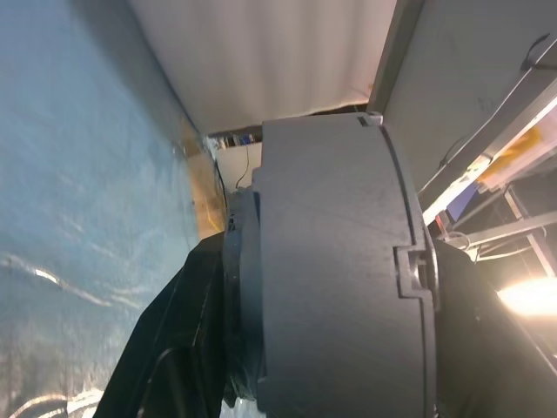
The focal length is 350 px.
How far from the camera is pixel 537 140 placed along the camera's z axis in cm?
46.5

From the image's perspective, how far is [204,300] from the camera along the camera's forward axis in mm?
67

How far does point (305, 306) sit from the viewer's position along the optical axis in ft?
0.210

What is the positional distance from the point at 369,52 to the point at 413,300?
2.439 feet

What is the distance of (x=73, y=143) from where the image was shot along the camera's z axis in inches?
10.10

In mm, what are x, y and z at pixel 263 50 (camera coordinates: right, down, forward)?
(-33, -342, 699)

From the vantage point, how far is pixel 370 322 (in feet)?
0.207

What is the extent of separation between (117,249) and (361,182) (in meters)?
0.257

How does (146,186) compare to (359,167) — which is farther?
(146,186)

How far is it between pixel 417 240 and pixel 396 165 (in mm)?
18

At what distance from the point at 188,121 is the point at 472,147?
0.644 meters

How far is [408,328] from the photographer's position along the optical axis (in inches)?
2.46

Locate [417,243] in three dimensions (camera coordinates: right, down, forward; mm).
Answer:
(26, 5, 66)

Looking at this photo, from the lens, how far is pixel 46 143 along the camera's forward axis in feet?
0.726

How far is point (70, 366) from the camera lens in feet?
0.600

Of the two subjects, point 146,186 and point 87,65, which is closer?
point 87,65

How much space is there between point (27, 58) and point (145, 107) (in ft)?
0.883

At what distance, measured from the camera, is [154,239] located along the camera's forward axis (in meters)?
0.370

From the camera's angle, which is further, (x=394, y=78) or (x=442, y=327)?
(x=394, y=78)

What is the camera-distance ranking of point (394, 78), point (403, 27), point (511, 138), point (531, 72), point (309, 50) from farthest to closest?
point (309, 50) → point (394, 78) → point (403, 27) → point (511, 138) → point (531, 72)

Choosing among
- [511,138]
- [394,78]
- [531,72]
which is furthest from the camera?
[394,78]

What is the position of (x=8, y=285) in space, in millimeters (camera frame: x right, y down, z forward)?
(-126, 32, 157)
